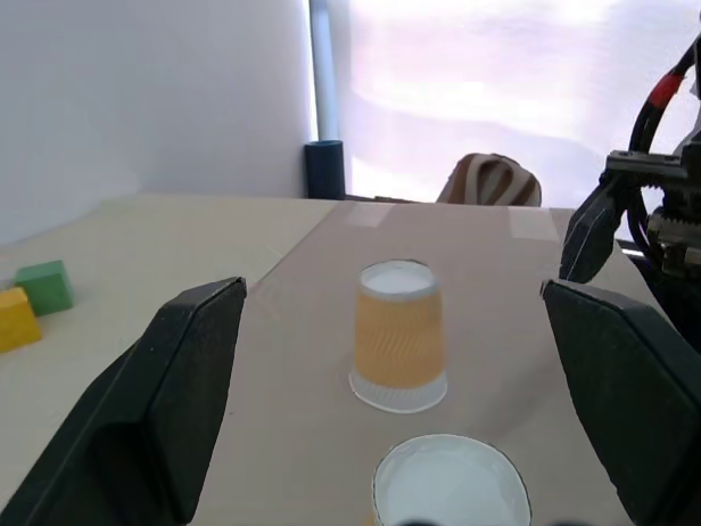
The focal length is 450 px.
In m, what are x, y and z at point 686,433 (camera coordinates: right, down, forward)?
(0.045, 0.023, 0.059)

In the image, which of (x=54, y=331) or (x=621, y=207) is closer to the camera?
(x=621, y=207)

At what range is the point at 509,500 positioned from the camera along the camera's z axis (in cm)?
13.9

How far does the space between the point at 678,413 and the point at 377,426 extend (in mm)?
233

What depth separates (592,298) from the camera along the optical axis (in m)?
0.082

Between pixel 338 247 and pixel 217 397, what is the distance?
48.5cm

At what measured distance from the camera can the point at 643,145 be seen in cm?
23.0

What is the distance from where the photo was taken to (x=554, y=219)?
24.33 inches

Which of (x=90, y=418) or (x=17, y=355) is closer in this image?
(x=90, y=418)

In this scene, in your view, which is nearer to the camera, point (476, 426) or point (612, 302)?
point (612, 302)

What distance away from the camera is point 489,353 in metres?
0.339

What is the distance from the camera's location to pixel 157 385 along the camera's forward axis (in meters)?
0.061

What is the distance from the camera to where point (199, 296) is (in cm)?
8.1

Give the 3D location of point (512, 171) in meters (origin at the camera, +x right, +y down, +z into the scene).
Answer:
(0.498, -0.282, 1.372)

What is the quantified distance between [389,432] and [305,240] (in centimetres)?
35.7

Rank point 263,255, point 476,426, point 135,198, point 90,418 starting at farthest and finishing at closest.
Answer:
point 135,198
point 263,255
point 476,426
point 90,418

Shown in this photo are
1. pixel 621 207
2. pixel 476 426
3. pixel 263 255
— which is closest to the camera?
pixel 621 207

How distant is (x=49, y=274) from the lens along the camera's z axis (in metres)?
0.440

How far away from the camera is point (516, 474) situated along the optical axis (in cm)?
14.8

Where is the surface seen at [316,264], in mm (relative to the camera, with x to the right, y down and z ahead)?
(-38, 2, 517)

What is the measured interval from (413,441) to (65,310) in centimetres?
41.9

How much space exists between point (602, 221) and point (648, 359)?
0.149m

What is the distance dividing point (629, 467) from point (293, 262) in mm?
471
